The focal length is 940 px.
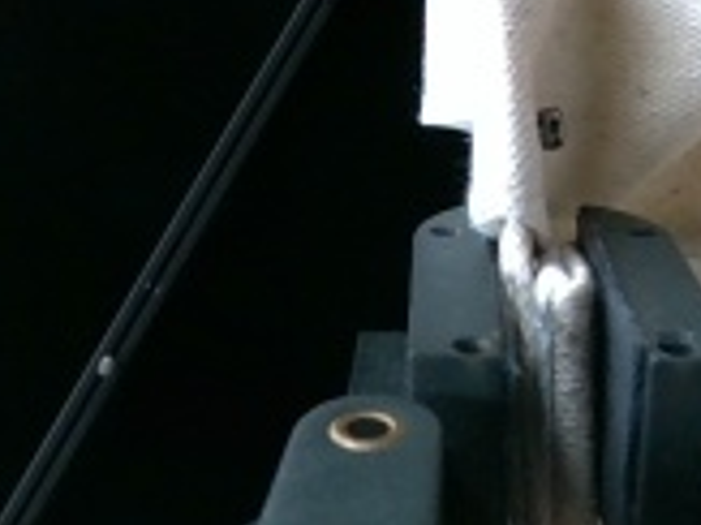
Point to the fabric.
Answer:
(556, 307)

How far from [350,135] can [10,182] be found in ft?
1.345

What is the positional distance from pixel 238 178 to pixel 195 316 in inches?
7.13

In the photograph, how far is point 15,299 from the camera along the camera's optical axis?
3.814 ft

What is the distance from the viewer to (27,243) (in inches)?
45.54

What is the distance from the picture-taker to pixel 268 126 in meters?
1.191

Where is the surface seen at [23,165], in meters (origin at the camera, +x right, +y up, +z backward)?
(-0.380, 0.115, -1.143)

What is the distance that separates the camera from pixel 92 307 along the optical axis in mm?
1181

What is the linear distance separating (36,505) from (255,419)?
0.915ft

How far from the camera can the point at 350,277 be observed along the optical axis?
123.6 cm

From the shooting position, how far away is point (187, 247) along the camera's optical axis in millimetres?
1186

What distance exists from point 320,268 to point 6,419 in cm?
41.6

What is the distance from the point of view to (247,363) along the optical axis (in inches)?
48.21

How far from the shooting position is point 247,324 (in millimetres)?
1219

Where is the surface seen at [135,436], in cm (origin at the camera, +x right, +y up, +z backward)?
(-26.3, -21.6, -120.9)
